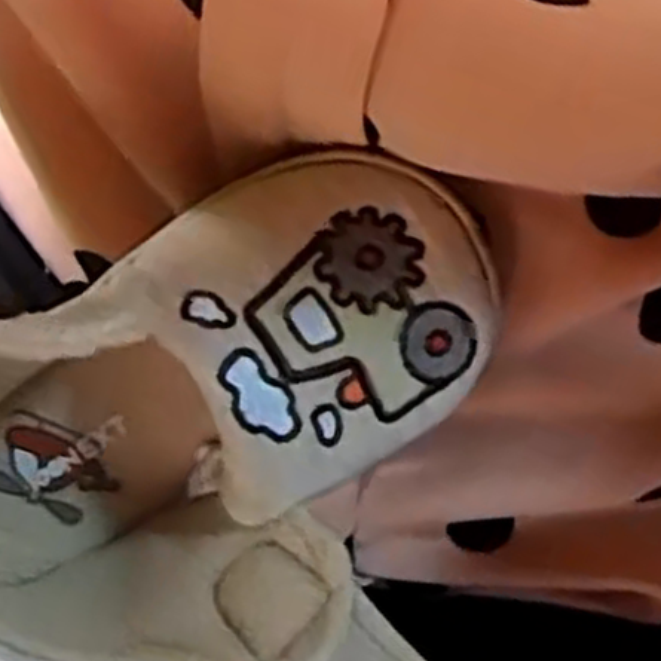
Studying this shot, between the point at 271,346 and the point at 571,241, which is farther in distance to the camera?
the point at 571,241

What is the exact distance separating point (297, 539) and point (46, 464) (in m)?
0.067

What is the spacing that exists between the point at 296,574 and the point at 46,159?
120 mm

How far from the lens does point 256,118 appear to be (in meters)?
0.251

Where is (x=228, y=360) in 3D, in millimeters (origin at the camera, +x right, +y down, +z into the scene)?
(-21, 6, 232)

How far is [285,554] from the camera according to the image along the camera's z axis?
243mm

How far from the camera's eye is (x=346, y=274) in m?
0.242

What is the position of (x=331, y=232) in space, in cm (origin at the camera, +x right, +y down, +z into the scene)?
(0.0, -2.1, 24.4)

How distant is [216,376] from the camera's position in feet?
0.759

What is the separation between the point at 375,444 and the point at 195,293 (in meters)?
0.051

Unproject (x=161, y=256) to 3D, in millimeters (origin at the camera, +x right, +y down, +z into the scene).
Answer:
(-37, -16, 250)

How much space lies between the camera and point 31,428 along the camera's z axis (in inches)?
10.46

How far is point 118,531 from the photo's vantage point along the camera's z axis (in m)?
0.273

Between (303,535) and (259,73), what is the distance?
0.324 feet

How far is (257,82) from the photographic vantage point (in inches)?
9.61

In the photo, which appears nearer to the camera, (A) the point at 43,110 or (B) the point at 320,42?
(B) the point at 320,42

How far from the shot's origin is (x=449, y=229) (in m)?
0.250

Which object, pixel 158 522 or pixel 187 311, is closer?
pixel 187 311

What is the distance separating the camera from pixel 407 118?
23.9cm

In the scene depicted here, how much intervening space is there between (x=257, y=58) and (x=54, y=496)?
114mm

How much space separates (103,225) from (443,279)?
9.3 cm
